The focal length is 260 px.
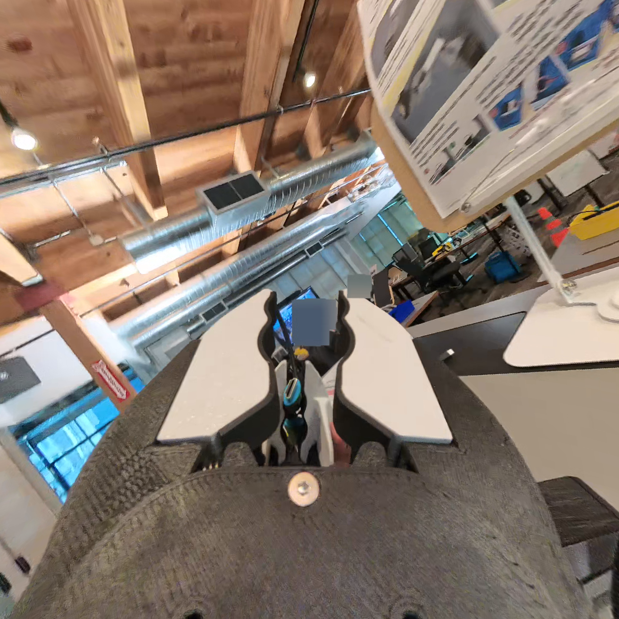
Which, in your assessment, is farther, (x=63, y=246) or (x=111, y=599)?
(x=63, y=246)

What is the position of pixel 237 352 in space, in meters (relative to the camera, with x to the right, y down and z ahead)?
(-0.024, 0.015, 0.088)

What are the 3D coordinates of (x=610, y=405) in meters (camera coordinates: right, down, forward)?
(0.206, 0.065, 0.178)

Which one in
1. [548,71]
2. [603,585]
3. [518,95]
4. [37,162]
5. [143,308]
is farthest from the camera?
[143,308]

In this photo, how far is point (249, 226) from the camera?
15.125 feet

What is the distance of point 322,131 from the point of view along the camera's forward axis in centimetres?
361.3

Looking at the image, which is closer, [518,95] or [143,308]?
[518,95]

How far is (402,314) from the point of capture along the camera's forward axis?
2523mm

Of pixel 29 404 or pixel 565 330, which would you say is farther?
pixel 29 404

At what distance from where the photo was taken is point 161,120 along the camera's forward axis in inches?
90.24

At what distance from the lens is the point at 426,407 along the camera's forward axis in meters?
0.070

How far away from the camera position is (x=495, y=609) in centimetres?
3.7

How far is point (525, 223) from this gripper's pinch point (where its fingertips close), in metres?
0.318

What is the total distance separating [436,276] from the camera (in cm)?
370.8

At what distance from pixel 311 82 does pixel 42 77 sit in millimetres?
2204

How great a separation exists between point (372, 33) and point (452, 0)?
16.0 centimetres

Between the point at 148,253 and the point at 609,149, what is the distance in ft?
14.292

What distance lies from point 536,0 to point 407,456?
0.380m

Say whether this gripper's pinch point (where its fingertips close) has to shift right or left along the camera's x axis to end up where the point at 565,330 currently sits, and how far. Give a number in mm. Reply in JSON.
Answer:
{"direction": "right", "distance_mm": 258}

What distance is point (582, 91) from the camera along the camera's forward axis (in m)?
0.220

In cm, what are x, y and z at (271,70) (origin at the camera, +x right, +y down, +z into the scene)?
(-31.7, -201.8, 218.9)

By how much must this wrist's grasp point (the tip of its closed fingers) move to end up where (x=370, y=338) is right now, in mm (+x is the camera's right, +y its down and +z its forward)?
(23, 19, -50)

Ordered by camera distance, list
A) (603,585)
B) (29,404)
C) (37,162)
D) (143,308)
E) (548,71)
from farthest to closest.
(143,308) → (29,404) → (37,162) → (548,71) → (603,585)

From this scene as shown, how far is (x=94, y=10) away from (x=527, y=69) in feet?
6.698

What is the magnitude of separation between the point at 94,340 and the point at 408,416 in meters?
3.317

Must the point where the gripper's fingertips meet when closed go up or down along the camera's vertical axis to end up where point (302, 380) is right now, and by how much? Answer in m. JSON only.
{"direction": "down", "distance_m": 0.061}

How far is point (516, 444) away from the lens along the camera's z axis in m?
0.199
